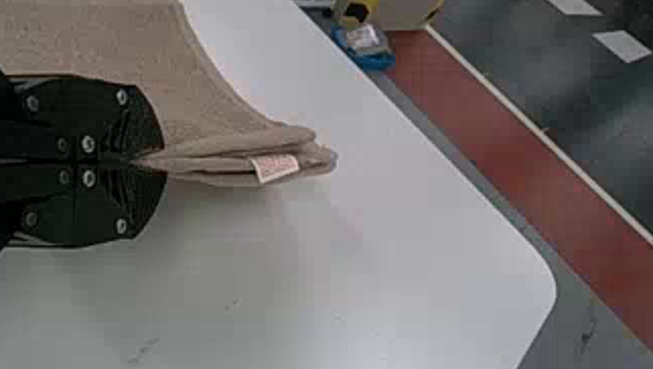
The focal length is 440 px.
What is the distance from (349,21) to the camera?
236.1 centimetres

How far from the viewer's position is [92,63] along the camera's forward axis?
283 millimetres

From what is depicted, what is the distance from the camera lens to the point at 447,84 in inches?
99.63

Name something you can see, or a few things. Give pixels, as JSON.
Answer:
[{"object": "small white tag", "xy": [276, 167]}]

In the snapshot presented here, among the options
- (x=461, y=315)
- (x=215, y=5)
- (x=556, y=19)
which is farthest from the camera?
(x=556, y=19)

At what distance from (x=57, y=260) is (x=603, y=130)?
12.431 ft

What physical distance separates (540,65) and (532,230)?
2.239m

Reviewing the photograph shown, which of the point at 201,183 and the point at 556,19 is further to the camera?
the point at 556,19

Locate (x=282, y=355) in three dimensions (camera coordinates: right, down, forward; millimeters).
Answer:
(-23, 89, 235)

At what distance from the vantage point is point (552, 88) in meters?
3.412

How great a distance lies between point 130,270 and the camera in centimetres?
22.4

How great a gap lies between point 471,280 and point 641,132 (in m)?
4.227

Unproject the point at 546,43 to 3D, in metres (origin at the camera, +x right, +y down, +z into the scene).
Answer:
(2.105, -1.355, 4.196)

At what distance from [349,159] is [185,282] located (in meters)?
0.176

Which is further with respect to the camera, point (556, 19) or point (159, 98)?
point (556, 19)

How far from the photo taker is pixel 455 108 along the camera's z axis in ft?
7.803

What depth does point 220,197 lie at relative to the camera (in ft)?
0.910

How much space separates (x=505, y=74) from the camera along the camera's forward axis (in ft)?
10.250
